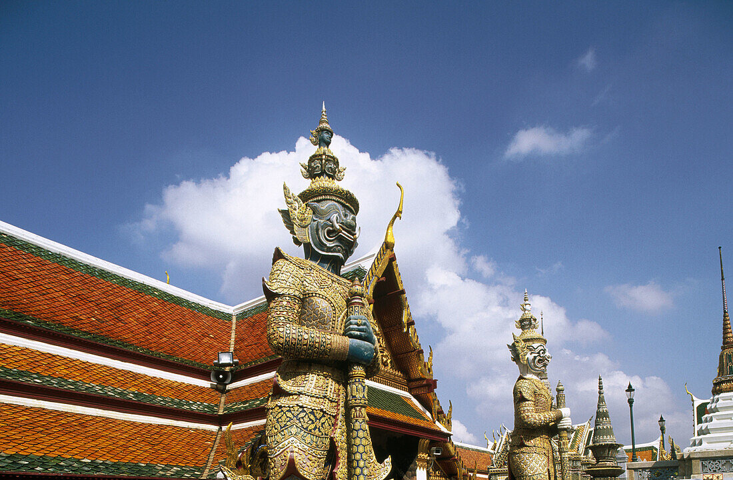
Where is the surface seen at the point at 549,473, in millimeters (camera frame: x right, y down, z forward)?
(3445, 4399, 10180)

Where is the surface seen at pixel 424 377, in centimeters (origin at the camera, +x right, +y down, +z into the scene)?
(118, 282, 1107)

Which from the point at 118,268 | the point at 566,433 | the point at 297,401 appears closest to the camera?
the point at 297,401

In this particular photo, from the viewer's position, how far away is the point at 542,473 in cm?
1006

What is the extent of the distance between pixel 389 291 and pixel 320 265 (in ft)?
15.1

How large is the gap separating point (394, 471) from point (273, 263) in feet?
19.5

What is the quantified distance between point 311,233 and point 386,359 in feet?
15.8

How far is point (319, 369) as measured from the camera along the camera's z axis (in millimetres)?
5754

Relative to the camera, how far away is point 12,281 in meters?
7.95

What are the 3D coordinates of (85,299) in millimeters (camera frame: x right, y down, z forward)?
(-4552, 956, 8758)

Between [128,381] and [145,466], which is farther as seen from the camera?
[128,381]

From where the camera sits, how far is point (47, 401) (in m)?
6.71

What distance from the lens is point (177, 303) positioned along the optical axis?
10.7m

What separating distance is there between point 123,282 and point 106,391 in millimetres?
3075

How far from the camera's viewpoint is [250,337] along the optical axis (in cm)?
1030

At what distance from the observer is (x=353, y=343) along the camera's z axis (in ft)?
18.8

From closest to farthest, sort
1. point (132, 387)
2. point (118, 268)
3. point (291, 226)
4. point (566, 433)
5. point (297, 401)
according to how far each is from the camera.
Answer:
1. point (297, 401)
2. point (291, 226)
3. point (132, 387)
4. point (118, 268)
5. point (566, 433)

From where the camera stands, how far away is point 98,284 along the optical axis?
944 cm

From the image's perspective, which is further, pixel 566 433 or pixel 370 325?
pixel 566 433

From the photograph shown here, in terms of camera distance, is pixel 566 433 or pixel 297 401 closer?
pixel 297 401

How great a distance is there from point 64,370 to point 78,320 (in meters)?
1.07

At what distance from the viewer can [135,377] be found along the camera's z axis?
8.05m

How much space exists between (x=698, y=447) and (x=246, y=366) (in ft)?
38.7
